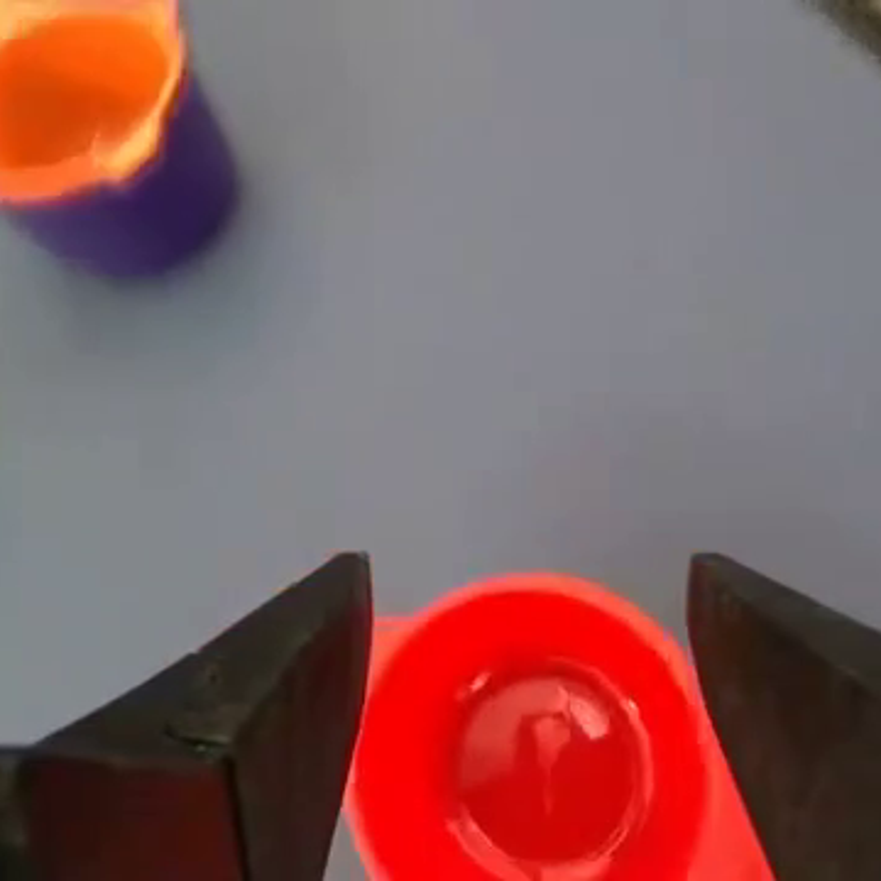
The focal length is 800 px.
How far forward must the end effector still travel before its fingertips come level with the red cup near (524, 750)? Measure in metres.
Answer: 0.062m
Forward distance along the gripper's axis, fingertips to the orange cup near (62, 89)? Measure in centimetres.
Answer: 19.6cm
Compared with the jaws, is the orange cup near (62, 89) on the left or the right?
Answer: Left
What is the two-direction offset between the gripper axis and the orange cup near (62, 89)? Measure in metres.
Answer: Left 0.146m / up 0.079m
